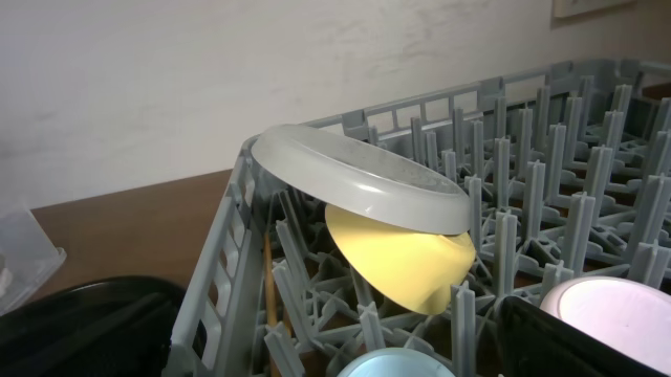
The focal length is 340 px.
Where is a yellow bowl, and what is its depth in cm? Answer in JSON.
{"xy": [411, 263], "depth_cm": 21.3}
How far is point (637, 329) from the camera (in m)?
0.133
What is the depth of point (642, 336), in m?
0.130
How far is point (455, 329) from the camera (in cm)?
19.7
